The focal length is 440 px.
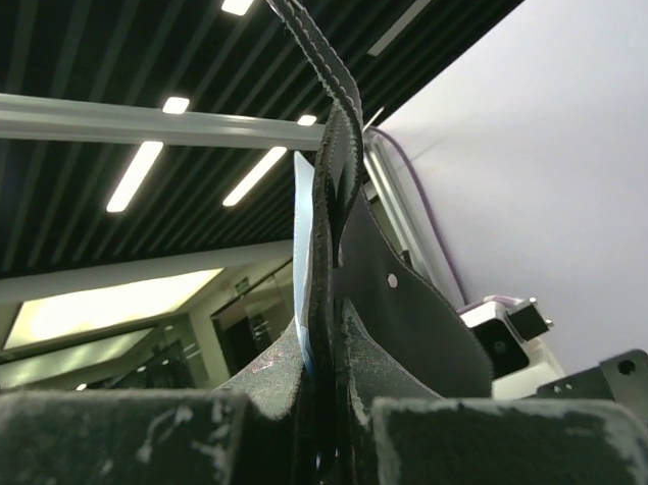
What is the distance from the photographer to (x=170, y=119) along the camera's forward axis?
53.2 centimetres

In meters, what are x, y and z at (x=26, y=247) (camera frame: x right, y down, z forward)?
(-2.061, 0.032, 3.117)

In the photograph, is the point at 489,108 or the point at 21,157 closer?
the point at 489,108

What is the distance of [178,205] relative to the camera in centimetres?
334.2

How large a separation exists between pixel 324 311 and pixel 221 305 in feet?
16.252

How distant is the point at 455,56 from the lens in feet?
8.924

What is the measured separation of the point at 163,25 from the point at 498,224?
5.486ft

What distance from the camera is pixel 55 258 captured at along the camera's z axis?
11.295 feet

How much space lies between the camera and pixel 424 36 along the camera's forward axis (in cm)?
242.7

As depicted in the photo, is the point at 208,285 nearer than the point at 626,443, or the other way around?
the point at 626,443

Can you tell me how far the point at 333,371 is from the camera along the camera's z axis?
9.6cm

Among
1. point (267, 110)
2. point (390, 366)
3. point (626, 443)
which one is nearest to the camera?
point (626, 443)

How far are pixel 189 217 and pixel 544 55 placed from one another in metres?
3.347

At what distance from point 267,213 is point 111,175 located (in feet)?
5.397

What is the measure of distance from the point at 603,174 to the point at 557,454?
2.007 ft

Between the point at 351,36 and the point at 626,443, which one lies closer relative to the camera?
the point at 626,443

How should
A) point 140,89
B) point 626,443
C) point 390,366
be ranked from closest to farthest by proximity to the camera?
point 626,443 < point 390,366 < point 140,89

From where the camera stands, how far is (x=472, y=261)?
0.680 meters

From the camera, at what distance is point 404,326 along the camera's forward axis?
157mm

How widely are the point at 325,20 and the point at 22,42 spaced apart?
1.208 meters

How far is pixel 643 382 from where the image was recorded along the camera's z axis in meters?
0.203

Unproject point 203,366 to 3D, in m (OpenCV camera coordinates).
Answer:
(-1.262, 1.306, 4.685)

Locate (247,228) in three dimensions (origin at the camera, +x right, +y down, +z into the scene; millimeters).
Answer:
(-739, -134, 4345)
